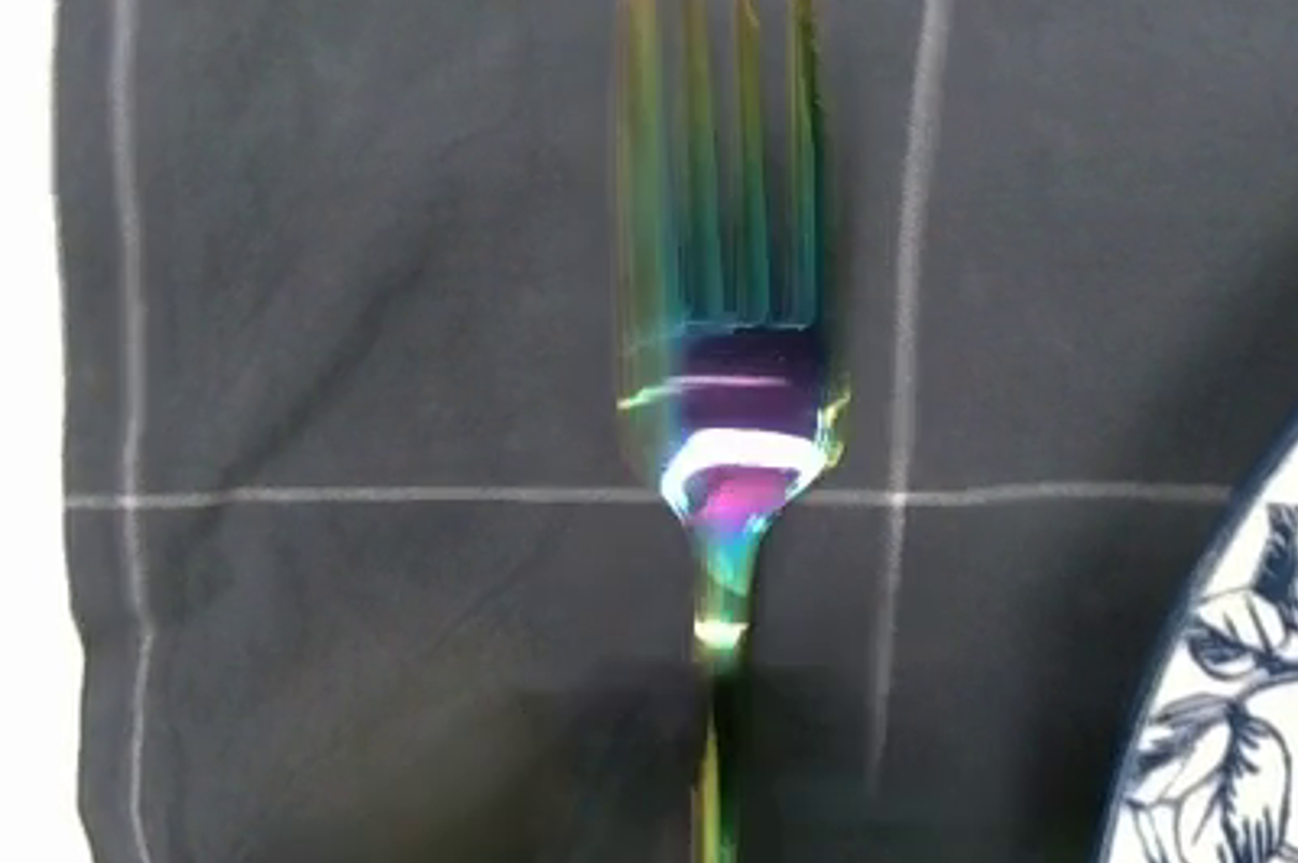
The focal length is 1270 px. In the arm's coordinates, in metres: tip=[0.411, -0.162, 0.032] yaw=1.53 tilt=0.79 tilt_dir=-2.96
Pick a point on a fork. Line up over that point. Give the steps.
Fork: pixel (728, 371)
Going straight down, the gripper lands at: (705, 703)
Error right in the picture ≈ 0.005 m
Error up in the picture ≈ 0.040 m
Picture right, in the arm's axes = (cos(yaw), sin(yaw)) = (cos(1.53), sin(1.53)) = (0.041, 0.999)
Picture up, in the arm's axes = (-sin(yaw), cos(yaw)) = (-0.999, 0.041)
Move = error right × picture right + error up × picture up = 0.005 × (0.041, 0.999) + 0.040 × (-0.999, 0.041) = (-0.040, 0.007) m
New position = tip + move = (0.411, -0.162) + (-0.040, 0.007) = (0.371, -0.155) m
Length of the move = √((-0.040)² + 0.007²) = 0.041 m
Lined up already (within 0.02 m)? 0.041 ≥ 0.02, so no
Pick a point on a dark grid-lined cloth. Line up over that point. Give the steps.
Dark grid-lined cloth: pixel (1228, 47)
Going straight down, the gripper lands at: (705, 703)
Error right in the picture ≈ 0.058 m
Error up in the picture ≈ 0.072 m
Picture right, in the arm's axes = (cos(yaw), sin(yaw)) = (cos(1.53), sin(1.53)) = (0.041, 0.999)
Picture up, in the arm's axes = (-sin(yaw), cos(yaw)) = (-0.999, 0.041)
Move = error right × picture right + error up × picture up = 0.058 × (0.041, 0.999) + 0.072 × (-0.999, 0.041) = (-0.070, 0.061) m
New position = tip + move = (0.411, -0.162) + (-0.070, 0.061) = (0.341, -0.101) m
Length of the move = √((-0.070)² + 0.061²) = 0.093 m
Lined up already (within 0.02 m)? 0.093 ≥ 0.02, so no
